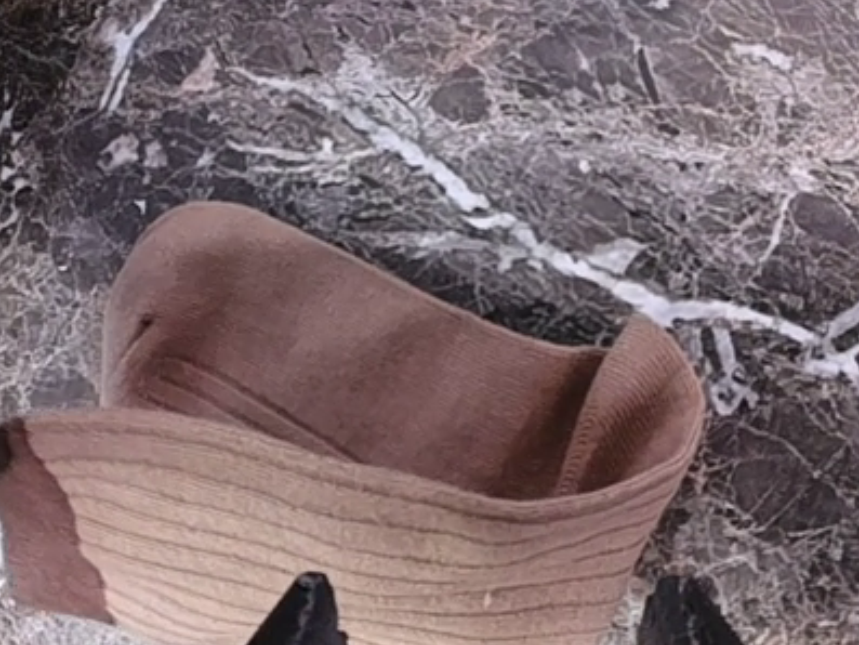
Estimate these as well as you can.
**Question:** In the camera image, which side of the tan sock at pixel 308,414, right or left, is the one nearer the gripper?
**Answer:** Right

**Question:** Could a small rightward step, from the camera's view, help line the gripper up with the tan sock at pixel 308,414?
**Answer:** No

